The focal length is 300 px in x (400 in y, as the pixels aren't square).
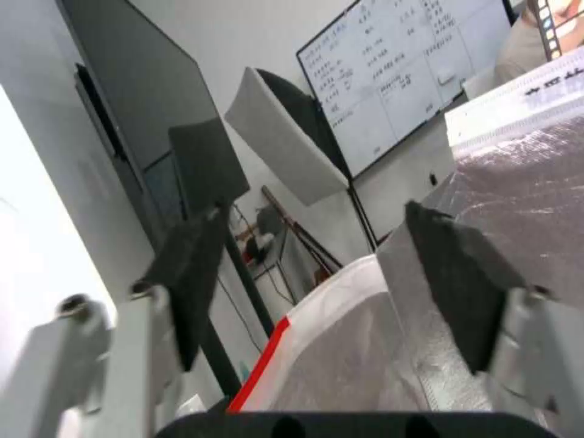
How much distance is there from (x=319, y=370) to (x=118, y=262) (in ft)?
2.346

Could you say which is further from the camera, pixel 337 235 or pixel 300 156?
pixel 337 235

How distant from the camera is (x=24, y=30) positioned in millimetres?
840

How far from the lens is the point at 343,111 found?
2837 millimetres

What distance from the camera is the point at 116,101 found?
0.712 meters

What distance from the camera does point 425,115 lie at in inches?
112.25

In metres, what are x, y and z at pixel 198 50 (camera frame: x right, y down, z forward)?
(-0.929, -1.238, 2.909)

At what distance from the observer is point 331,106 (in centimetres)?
283.0

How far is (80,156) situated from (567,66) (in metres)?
0.999

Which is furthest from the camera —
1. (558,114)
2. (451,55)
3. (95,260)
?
(451,55)

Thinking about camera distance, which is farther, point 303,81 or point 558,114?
point 303,81

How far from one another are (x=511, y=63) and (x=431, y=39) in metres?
1.301

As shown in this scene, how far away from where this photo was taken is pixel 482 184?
197 millimetres

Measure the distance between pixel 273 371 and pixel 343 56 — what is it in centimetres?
286.5

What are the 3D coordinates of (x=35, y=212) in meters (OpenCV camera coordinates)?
(-0.617, -0.010, 0.709)

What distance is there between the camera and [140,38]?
99.1 centimetres

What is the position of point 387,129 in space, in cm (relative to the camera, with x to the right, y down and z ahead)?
(91.0, -63.9, 285.8)

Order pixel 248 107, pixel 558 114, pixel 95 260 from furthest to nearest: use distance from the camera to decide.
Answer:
pixel 248 107, pixel 95 260, pixel 558 114

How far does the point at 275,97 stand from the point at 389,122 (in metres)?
1.711

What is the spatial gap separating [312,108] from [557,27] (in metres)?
1.158

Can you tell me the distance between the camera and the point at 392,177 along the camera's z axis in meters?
3.123

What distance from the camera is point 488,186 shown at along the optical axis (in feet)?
0.639

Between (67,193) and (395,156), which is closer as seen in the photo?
(67,193)
